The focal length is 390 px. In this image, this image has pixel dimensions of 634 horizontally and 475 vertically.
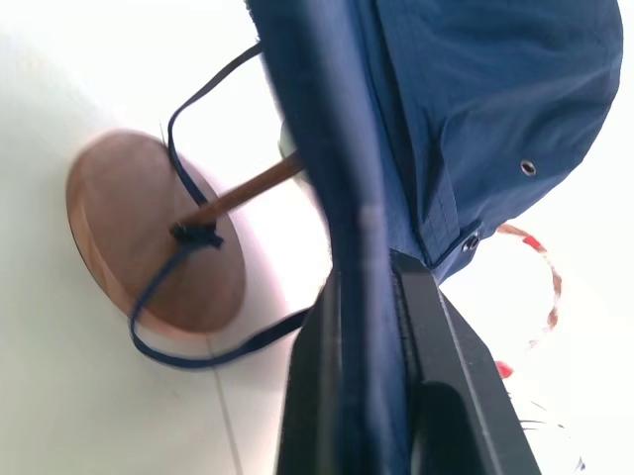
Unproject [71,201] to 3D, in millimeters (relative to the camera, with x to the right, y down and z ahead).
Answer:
(-124, -18, 198)

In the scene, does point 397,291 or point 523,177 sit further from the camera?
point 523,177

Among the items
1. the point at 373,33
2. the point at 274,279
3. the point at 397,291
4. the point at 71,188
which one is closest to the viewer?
the point at 397,291

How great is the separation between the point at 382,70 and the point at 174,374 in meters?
0.18

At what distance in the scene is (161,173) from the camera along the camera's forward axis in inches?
10.78

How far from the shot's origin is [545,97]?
0.505 ft

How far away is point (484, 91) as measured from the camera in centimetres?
13.9

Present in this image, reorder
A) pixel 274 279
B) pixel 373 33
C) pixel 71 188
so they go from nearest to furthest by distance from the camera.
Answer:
pixel 373 33 < pixel 71 188 < pixel 274 279

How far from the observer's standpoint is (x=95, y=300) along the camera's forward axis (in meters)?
0.19

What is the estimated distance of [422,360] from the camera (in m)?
0.06

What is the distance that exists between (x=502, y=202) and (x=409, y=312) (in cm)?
12.4

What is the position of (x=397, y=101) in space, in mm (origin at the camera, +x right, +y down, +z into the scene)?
(28, -46, 132)

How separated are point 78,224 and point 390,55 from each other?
16.7 centimetres

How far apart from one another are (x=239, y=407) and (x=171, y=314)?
7.7cm

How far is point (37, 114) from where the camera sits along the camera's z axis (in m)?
0.20

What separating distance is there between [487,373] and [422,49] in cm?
11.5

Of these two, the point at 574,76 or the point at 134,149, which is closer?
the point at 574,76

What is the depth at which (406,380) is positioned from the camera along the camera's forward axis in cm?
6.1

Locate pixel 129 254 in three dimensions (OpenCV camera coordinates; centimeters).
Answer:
(-10.0, 1.0, 21.2)

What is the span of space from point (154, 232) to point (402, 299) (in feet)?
0.67

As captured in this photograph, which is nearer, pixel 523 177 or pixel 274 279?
pixel 523 177

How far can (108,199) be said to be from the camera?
0.22 m

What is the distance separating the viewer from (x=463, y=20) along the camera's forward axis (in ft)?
0.47
